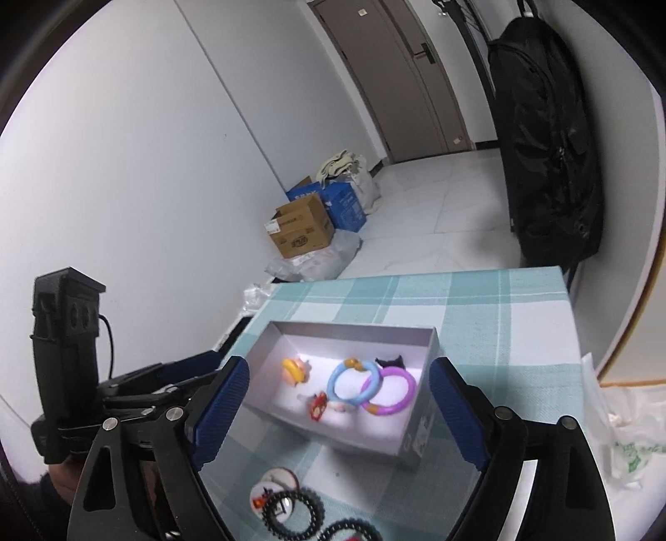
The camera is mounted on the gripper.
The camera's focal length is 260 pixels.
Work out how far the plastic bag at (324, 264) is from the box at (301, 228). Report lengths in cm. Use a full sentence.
Taking depth into account, the plastic bag at (324, 264) and the box at (301, 228) are 19.9 centimeters apart.
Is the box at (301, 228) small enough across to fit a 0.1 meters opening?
No
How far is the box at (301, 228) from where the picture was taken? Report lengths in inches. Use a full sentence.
Measured from the camera, the box at (301, 228) is 45.1 inches away.
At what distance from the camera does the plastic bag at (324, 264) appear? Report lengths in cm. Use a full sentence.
Looking through the camera, the plastic bag at (324, 264) is about 113.2 centimeters away.
